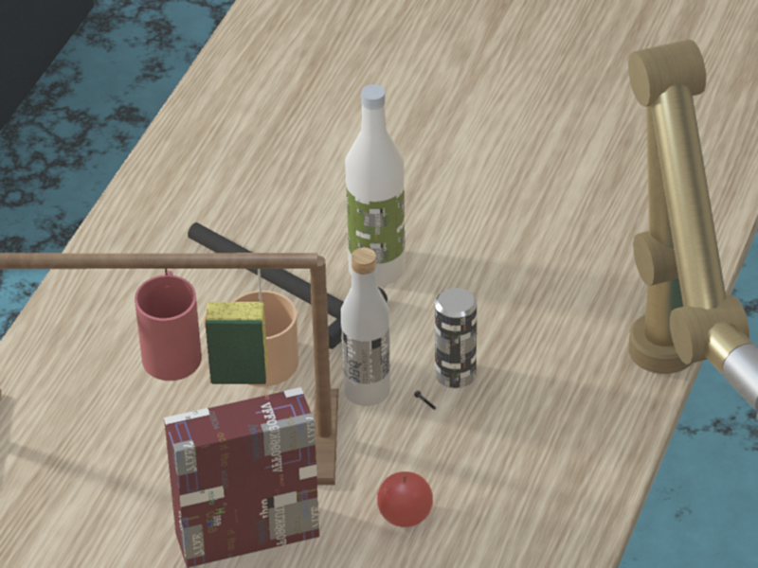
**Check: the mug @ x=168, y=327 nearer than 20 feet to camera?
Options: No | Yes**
Yes

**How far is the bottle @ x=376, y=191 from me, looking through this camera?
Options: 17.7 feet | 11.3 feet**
11.3 feet

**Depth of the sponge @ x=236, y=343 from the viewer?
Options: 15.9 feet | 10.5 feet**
10.5 feet

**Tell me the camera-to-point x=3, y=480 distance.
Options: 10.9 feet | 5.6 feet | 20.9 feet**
10.9 feet

